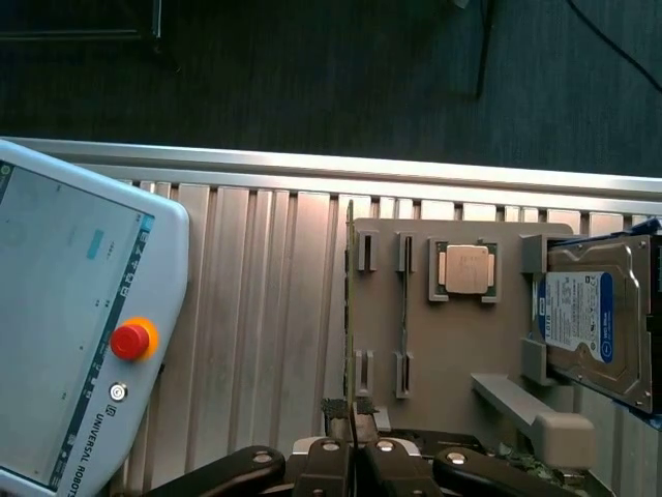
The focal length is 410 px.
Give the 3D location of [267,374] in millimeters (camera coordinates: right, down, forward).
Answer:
(-60, 116, 389)

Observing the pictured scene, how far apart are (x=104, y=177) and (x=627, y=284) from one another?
1.357 feet

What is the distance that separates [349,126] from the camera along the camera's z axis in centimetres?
126.8

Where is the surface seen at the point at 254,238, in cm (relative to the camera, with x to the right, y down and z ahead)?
(-7.3, -1.4, 39.8)

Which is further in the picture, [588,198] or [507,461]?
[588,198]

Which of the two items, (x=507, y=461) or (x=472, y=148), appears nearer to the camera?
(x=507, y=461)

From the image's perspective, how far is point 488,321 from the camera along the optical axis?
37.5 centimetres

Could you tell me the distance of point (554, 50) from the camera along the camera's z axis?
1.280 m

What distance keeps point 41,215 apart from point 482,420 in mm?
448

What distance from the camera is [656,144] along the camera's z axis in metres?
1.245

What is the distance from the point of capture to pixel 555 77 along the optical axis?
1.272 m

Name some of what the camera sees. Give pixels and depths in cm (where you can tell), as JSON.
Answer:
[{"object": "ram", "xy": [350, 311]}, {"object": "parts tray", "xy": [465, 352], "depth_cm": 37.4}]

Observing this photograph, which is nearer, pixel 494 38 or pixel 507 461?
pixel 507 461

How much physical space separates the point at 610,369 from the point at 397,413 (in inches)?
7.04

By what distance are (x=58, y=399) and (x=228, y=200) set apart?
238 millimetres

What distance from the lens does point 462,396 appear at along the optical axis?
1.220ft

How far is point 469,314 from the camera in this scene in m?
0.376

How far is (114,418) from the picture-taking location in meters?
0.356
